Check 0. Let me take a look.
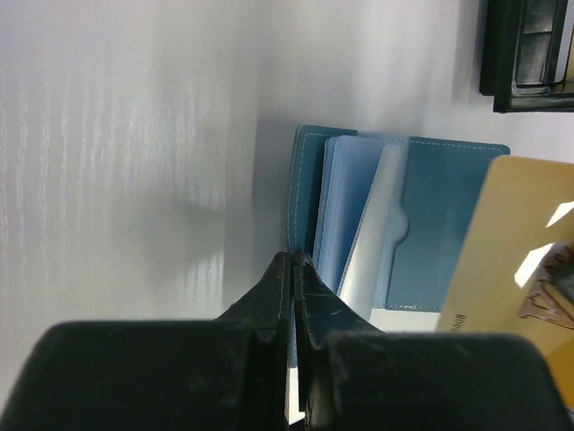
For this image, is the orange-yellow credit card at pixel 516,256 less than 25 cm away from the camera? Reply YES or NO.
YES

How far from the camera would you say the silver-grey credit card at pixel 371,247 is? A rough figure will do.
17 cm

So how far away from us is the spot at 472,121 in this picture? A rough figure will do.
25 cm

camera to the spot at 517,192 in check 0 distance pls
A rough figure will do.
11 cm

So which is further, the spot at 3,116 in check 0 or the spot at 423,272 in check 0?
the spot at 423,272 in check 0

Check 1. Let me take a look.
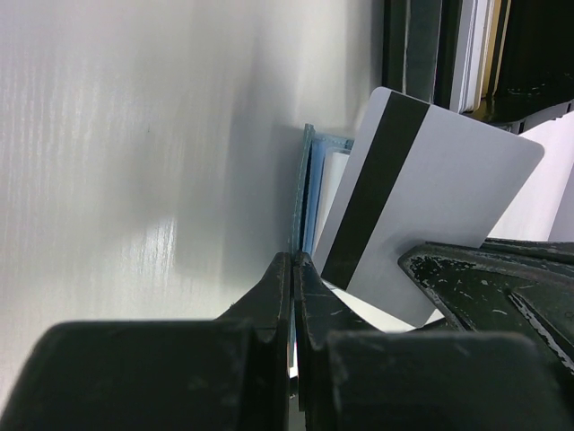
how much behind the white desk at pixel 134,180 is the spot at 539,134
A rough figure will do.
32 cm

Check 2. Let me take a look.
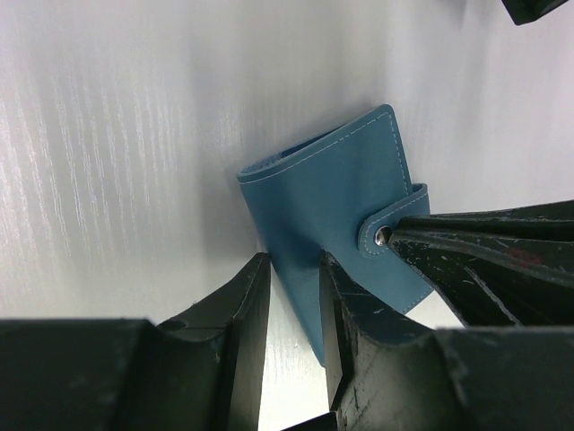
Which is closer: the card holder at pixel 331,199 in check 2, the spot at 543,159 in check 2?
the card holder at pixel 331,199 in check 2

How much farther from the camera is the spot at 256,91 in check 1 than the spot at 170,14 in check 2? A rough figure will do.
5 cm

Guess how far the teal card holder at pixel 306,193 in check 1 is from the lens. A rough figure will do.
14 cm

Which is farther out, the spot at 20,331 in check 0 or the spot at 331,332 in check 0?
the spot at 20,331 in check 0

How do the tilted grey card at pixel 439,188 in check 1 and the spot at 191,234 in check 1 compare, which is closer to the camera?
the tilted grey card at pixel 439,188 in check 1

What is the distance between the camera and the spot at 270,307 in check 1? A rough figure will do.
9 cm

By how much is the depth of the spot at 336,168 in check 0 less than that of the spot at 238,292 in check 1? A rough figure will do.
6 cm

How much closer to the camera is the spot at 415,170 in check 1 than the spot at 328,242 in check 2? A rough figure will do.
3 cm

